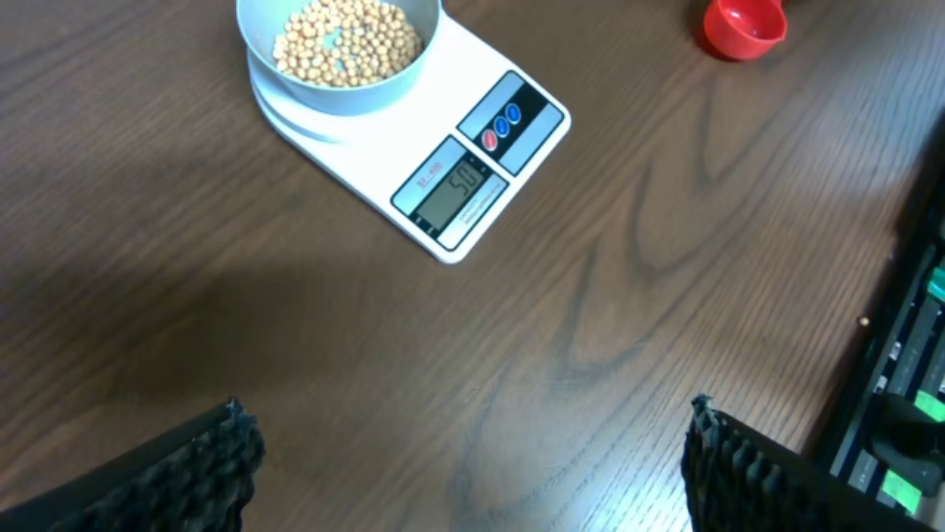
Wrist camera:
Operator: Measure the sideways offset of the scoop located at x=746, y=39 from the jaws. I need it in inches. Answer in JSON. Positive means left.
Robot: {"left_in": -8.6}
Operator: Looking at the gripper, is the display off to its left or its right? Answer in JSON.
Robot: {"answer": "left"}
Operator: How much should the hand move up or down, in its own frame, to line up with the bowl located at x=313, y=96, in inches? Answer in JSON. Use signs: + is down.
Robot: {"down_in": -1.4}
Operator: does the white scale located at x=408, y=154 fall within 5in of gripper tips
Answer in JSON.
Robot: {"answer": false}
